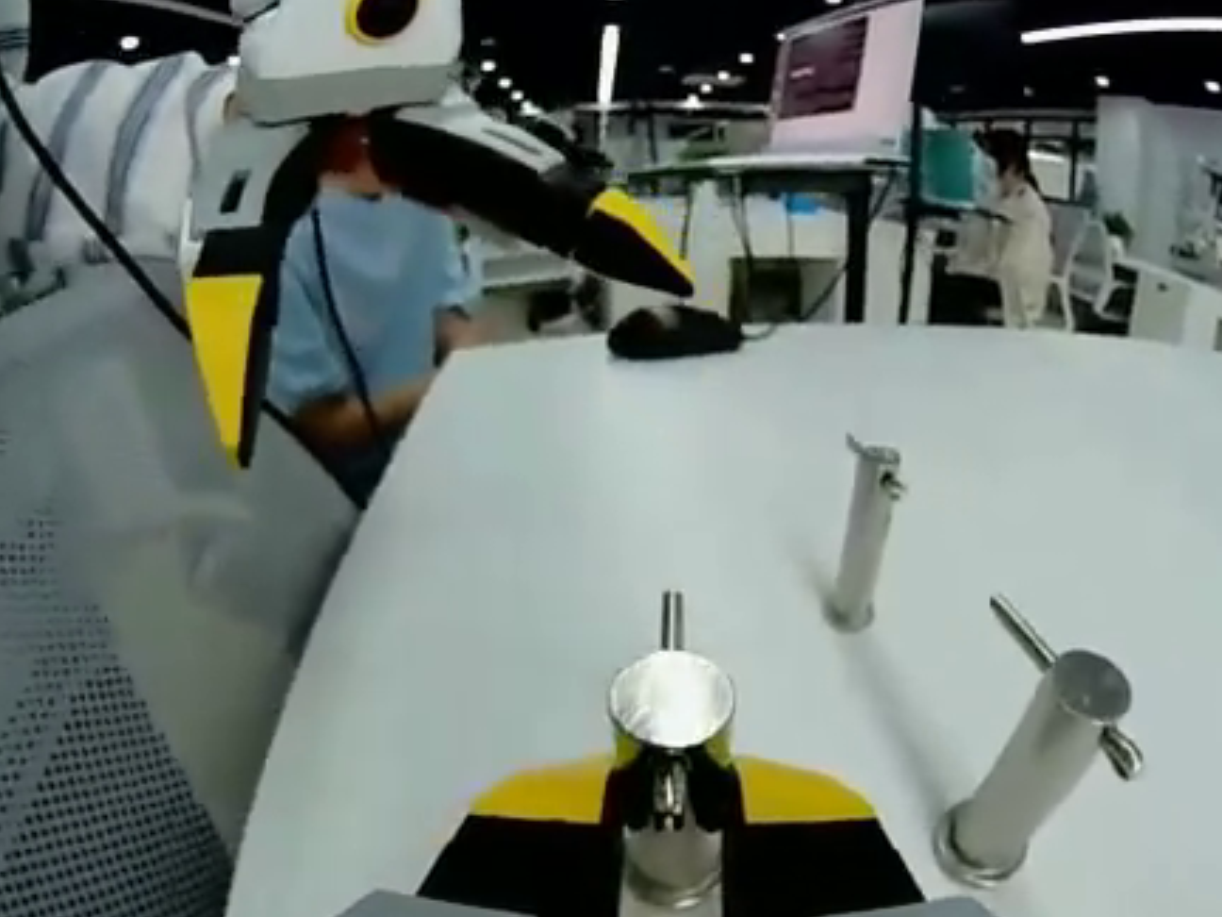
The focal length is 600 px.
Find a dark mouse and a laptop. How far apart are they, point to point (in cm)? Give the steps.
Dark mouse: pixel (674, 332), depth: about 46.5 cm
Laptop: pixel (844, 77), depth: about 64.0 cm
Gap in the image plane: about 50.0 cm
Depth gap = 64.0 - 46.5 = 17.5 cm
Distance = sqrt(gap in the image plane^2 + depth gap^2) = sqrt(50.0^2 + 17.5^2) = 53.0 cm
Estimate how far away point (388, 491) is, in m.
0.290
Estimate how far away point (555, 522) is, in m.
0.262
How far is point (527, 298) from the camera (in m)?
2.907
